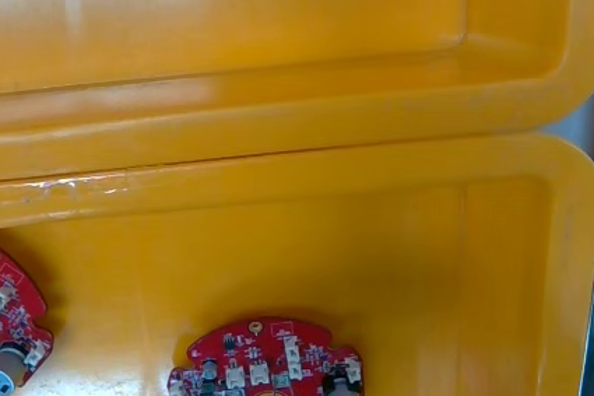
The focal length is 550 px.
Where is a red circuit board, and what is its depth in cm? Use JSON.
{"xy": [273, 354], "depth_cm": 24.7}
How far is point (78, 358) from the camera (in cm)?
26.3
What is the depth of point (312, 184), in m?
0.168
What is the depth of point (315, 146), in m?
0.165
